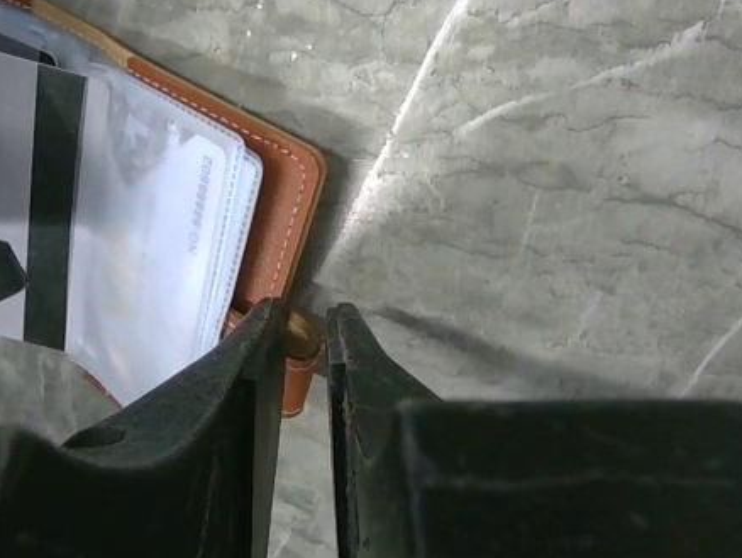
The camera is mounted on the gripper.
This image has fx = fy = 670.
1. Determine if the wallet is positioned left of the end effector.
yes
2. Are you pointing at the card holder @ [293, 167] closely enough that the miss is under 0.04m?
yes
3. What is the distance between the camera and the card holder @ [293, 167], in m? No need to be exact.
0.15m
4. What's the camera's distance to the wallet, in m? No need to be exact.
0.16m
